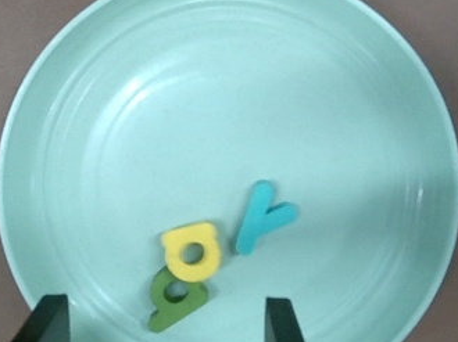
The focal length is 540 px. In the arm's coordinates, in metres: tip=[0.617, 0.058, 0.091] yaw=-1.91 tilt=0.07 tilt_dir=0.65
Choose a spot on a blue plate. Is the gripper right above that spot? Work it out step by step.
Blue plate: at (208, 79)
Going straight down, the gripper lands at: (189, 246)
Error right in the picture ≈ 0.009 m
Error up in the picture ≈ 0.075 m
Picture right, in the arm's axes = (cos(yaw), sin(yaw)) = (cos(-1.91), sin(-1.91)) = (-0.333, -0.943)
Picture up, in the arm's axes = (-sin(yaw), cos(yaw)) = (0.943, -0.333)
Move = error right × picture right + error up × picture up = 0.009 × (-0.333, -0.943) + 0.075 × (0.943, -0.333) = (0.068, -0.033) m
New position = tip + move = (0.617, 0.058) + (0.068, -0.033) = (0.685, 0.025) m
Distance to move = √(0.068² + (-0.033)²) = 0.076 m
Lined up (within 0.02 m)? 0.076 ≥ 0.02, so no
